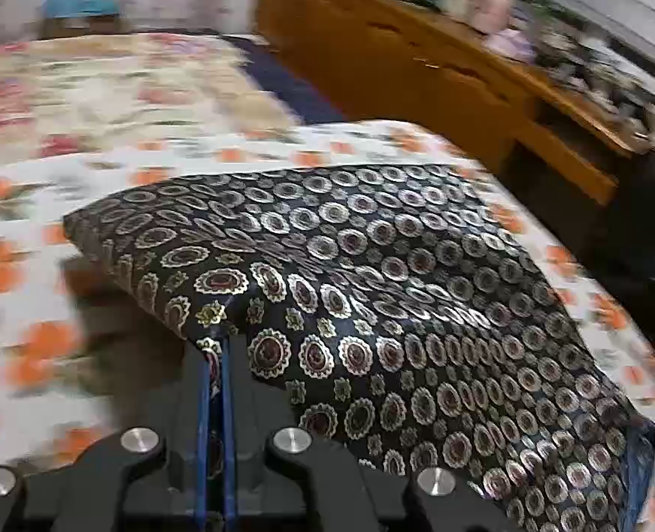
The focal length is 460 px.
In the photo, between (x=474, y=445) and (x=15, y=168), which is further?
(x=15, y=168)

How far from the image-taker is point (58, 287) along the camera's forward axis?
9.40 inches

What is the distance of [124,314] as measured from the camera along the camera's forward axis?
0.243m

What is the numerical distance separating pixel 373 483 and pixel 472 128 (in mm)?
1464

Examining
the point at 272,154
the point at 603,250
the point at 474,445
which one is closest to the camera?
the point at 474,445

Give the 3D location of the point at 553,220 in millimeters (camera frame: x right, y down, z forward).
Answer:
(812, -139, 1495)

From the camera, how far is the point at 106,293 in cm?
24.8

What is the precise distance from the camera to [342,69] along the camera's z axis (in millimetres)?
1755

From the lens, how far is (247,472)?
0.074 metres

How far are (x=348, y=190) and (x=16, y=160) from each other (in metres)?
0.694

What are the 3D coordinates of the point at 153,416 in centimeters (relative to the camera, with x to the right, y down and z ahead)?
(-3.3, 3.1, 8.3)

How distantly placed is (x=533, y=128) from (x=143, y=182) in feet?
4.004

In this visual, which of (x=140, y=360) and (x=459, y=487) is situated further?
(x=140, y=360)

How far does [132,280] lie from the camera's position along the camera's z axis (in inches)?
7.25

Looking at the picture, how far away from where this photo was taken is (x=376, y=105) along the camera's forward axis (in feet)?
5.519

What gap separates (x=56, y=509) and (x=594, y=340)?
0.425 meters

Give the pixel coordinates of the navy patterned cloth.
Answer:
(379, 300)

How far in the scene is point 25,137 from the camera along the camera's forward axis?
29.12 inches
